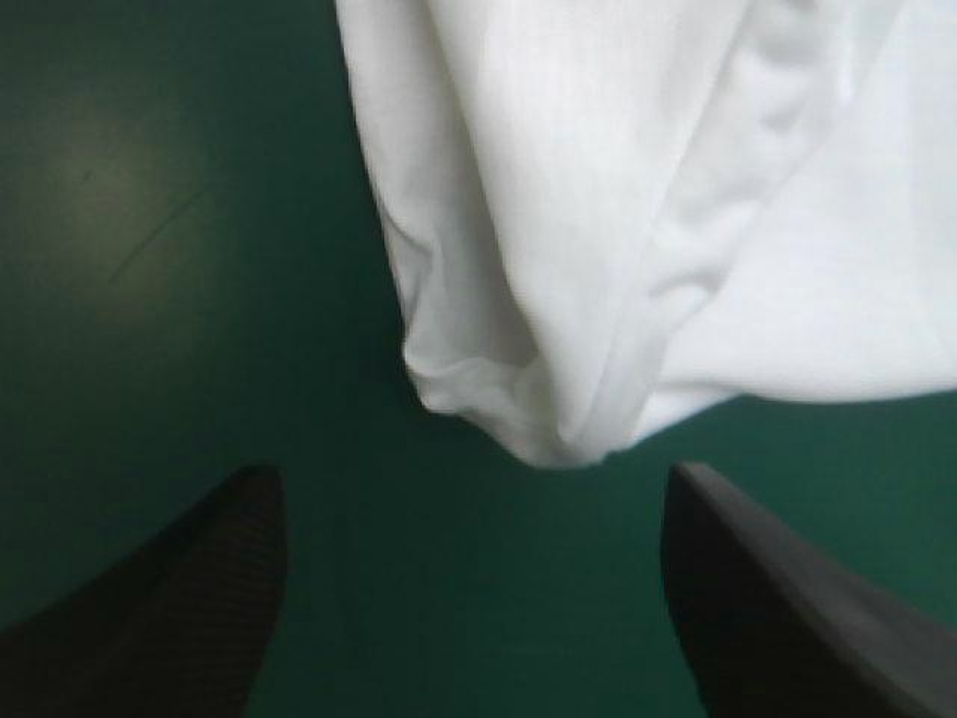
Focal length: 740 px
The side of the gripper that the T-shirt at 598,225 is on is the right.
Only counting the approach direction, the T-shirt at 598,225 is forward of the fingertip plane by 23 mm.
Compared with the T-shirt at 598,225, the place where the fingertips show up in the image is lower.
